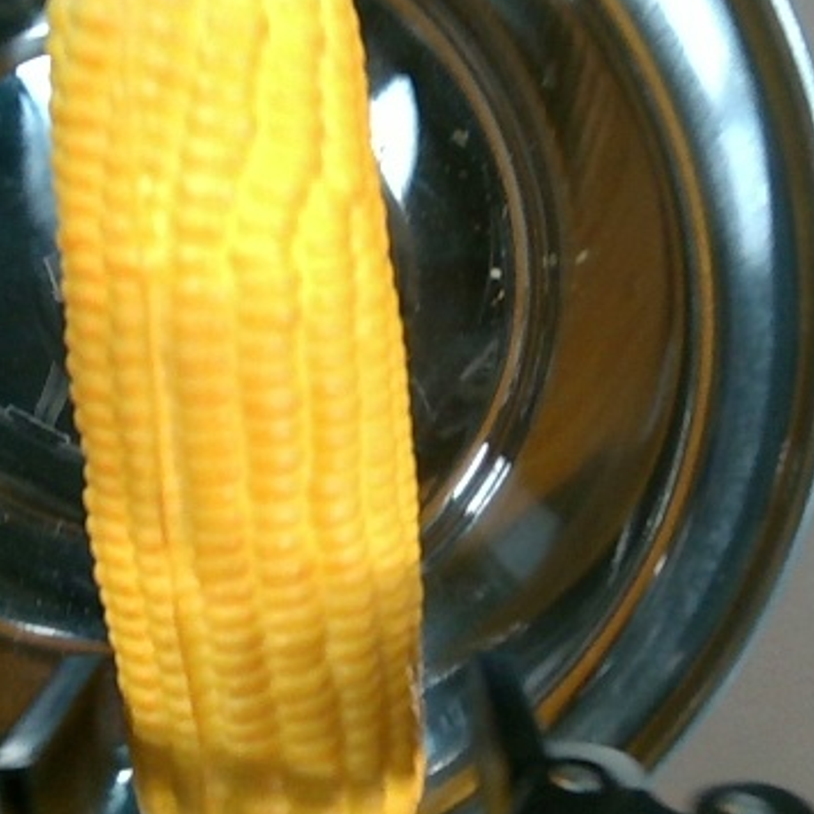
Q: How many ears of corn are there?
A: Just one
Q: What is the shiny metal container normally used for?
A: Holding or cooking food
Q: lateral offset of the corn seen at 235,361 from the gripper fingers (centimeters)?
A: Centering the tool tip on the corn seen at 235,361 calls for a sideways translation of 0.5 centimetres to the left.
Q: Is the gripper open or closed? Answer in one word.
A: Open
